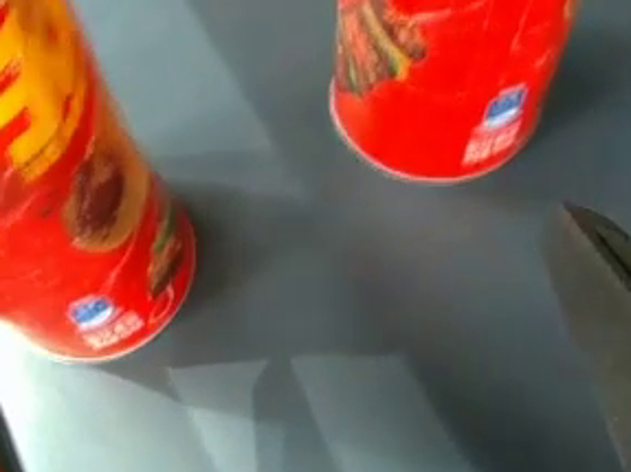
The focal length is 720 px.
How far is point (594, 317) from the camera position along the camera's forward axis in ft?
0.365

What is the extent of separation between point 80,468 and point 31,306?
2.63 inches

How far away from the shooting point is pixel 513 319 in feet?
0.738

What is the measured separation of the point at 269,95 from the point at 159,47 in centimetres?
4.8

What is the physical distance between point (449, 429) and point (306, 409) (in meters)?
0.041

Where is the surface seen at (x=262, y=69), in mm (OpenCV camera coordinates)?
(-20, -61, 262)

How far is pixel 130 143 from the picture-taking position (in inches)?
6.40

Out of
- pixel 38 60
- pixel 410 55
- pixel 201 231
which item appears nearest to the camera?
pixel 38 60

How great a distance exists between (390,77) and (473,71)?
0.023 metres

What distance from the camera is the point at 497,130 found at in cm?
21.8

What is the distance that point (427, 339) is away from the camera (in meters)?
0.223

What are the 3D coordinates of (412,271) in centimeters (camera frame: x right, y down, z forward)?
(2.9, 1.1, 23.1)

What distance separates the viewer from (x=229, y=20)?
270mm

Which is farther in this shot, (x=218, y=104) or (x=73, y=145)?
(x=218, y=104)

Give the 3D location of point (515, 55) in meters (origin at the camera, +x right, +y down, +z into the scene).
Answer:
(0.047, -0.043, 0.182)

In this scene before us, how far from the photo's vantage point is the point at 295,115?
254 mm

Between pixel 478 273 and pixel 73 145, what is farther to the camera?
pixel 478 273

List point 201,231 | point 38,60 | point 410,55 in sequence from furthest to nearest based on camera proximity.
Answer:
point 201,231 > point 410,55 > point 38,60

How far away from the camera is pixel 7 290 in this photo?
0.152m

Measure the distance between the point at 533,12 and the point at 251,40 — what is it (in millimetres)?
125

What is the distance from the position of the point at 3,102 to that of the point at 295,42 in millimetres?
172

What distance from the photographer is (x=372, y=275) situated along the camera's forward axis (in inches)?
9.07
